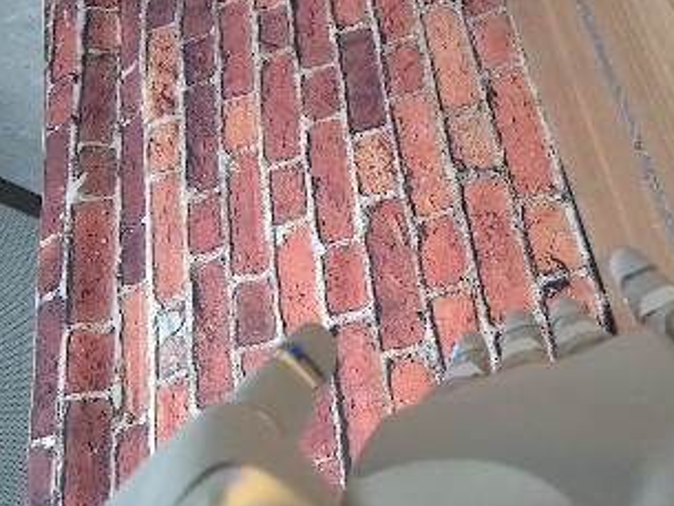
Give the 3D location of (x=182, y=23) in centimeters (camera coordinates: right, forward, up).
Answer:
(-26.3, 96.2, 37.9)

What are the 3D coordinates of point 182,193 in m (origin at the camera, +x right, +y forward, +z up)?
(-0.230, 0.844, 0.086)

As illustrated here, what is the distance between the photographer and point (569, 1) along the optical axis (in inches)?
15.46

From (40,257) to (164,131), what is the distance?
25.8 centimetres

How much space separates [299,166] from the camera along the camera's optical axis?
0.76 meters

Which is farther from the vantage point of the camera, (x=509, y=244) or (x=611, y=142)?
(x=509, y=244)

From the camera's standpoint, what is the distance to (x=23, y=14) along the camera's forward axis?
50.16 inches

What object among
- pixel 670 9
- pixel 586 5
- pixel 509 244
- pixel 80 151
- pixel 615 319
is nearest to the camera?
pixel 670 9

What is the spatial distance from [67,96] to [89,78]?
0.05 m

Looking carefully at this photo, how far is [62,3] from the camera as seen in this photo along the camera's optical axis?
1.09m

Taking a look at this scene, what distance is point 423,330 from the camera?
0.61 meters

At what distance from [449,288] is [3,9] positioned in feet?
3.96

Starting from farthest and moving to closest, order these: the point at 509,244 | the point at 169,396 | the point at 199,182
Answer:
1. the point at 199,182
2. the point at 169,396
3. the point at 509,244

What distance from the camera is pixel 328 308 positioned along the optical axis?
2.225ft

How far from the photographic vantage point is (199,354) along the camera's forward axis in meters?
0.74

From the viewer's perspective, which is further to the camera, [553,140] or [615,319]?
[553,140]

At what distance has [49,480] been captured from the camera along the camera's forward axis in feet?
2.50

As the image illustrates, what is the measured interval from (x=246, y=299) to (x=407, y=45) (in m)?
0.42

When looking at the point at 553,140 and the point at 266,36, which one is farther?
the point at 266,36

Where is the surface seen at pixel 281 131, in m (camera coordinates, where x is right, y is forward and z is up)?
(-0.076, 0.796, 0.173)

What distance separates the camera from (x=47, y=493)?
758 millimetres

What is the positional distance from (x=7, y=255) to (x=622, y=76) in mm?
1815

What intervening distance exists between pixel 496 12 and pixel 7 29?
1.15m
